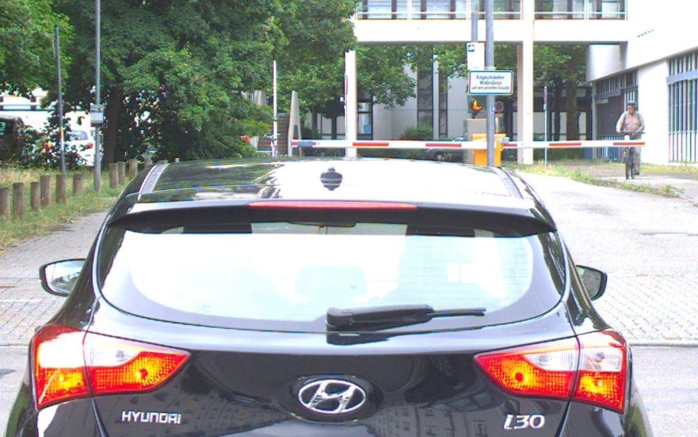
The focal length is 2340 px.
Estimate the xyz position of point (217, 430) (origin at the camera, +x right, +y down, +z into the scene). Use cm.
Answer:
(-32, 51, 572)

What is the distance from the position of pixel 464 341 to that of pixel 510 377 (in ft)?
0.53

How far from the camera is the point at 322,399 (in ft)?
18.9

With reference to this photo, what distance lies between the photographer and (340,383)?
18.9ft

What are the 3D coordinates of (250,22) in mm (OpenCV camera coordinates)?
(-2218, -4406, 53106)

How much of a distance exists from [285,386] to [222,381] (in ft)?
0.63

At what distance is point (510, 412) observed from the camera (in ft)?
18.9

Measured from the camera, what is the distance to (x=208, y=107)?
50723 millimetres

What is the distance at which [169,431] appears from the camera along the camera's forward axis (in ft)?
19.1

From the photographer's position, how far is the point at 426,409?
5.78 m

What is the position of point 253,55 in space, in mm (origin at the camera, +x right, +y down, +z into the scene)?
(-2147, -3622, 52397)

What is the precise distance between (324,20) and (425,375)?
53.1 m

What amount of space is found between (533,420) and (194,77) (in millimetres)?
44537

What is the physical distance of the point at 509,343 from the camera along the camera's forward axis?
583cm

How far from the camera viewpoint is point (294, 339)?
595 centimetres

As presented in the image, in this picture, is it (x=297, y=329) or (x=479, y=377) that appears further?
(x=297, y=329)

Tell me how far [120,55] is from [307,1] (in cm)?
493

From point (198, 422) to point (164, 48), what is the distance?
4566 cm

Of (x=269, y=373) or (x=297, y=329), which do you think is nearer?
(x=269, y=373)

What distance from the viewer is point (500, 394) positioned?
5825mm
